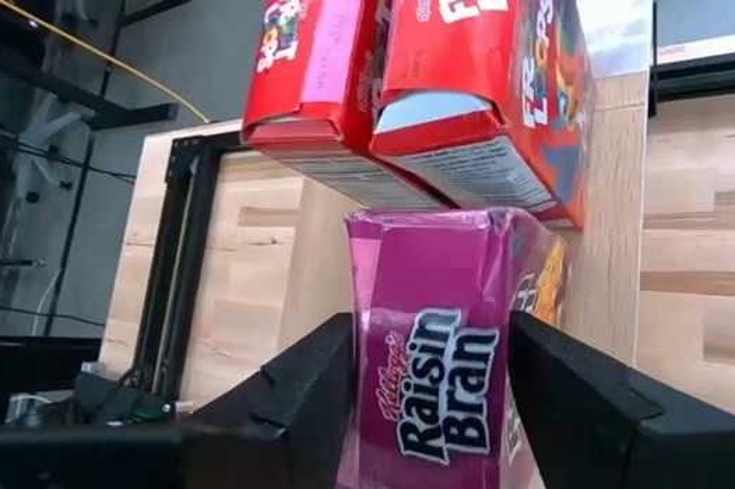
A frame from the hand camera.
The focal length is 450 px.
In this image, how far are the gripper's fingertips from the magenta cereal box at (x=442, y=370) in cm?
~2.2 cm
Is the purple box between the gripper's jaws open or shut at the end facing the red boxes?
The purple box is shut at that end.
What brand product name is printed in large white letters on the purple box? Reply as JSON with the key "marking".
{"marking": "Raisin Bran"}
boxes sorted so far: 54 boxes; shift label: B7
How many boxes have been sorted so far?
So far, 54 boxes have been sorted.
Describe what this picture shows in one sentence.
A black gripper is around a small purple cereal box on a light wooden surface, with two red cereal boxes just beyond it.
